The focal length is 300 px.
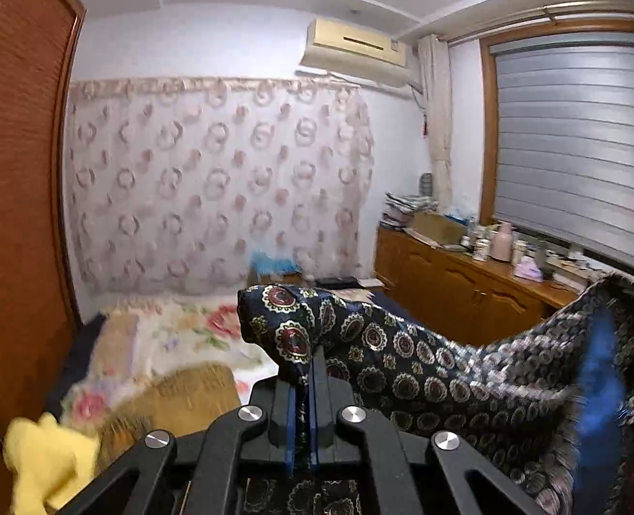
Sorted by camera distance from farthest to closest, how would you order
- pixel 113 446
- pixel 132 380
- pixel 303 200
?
1. pixel 303 200
2. pixel 132 380
3. pixel 113 446

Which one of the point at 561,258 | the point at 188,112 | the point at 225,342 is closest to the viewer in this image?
the point at 225,342

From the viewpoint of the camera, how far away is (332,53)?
178.7cm

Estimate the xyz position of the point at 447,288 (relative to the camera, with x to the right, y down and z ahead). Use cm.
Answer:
(81.8, 18.0, 176.6)

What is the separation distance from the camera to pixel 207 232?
6.598 ft

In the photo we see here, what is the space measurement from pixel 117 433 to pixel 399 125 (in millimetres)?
2608

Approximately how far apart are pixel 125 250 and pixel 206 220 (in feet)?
2.07

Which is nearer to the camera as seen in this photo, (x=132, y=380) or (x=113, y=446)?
(x=113, y=446)

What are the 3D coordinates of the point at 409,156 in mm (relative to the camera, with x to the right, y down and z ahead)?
(787, -869, 2402)

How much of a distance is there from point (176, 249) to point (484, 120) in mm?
2392

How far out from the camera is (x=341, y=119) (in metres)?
2.13

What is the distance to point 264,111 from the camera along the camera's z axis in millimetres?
1939

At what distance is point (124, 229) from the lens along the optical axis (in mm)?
1793

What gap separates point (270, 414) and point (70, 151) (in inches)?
93.80

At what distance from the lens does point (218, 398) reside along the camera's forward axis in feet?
1.17

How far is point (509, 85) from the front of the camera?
1.56 metres

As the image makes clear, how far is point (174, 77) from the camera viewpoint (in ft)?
5.41

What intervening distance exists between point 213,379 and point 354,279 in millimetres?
2061

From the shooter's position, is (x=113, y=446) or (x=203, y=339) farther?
(x=203, y=339)

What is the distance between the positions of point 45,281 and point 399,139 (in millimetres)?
2531

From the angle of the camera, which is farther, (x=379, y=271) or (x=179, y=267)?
(x=379, y=271)

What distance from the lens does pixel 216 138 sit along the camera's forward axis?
187.9cm

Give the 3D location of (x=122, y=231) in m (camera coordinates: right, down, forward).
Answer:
(-1.348, -0.210, 1.789)
